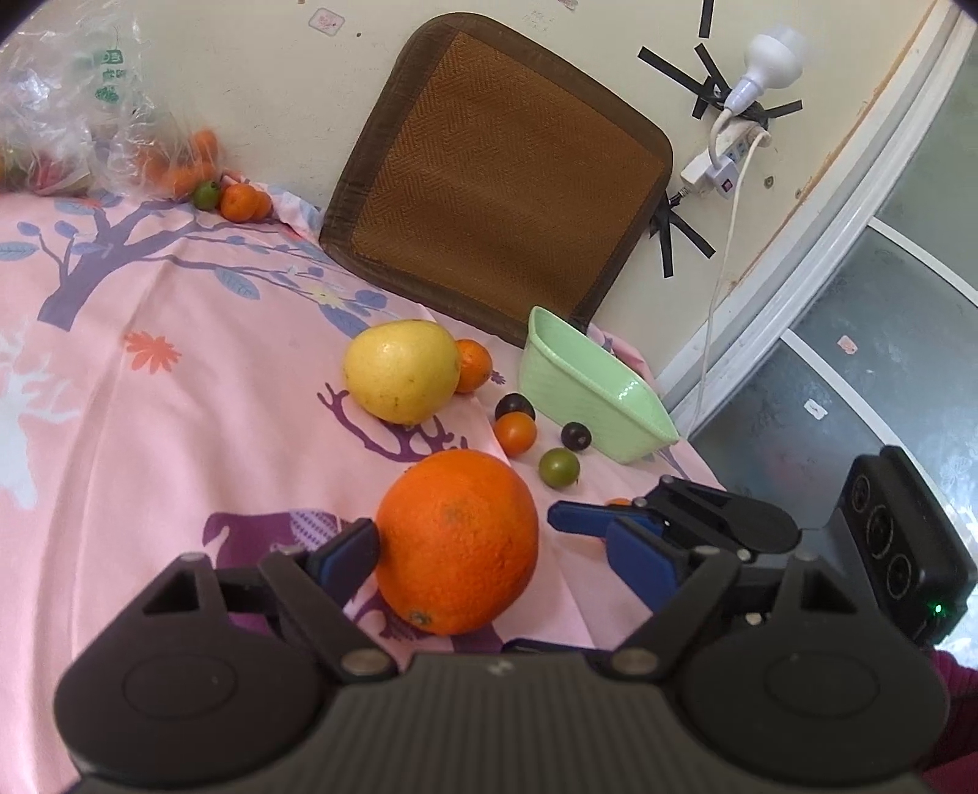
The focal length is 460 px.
To pick up the yellow fruit at (402, 367), how wide is it across? Roughly is fine. Answer: around 6 cm
From where this photo was taken, how far away is the pink cloth at (178, 409)? Roughly is fine. Answer: around 16 cm
farther from camera: the pale green basket or the tangerine at (456, 522)? Answer: the pale green basket
How much distance separates the camera from the brown woven cushion? Roughly is fine. Answer: around 48 cm
How far from the pale green basket at (572, 378) is the brown woven cushion at (500, 185)? Roughly is fine. Answer: around 27 cm
Distance, the yellow fruit at (402, 367) to the pink cloth at (178, 409)? Roughly is fine. Answer: around 11 cm
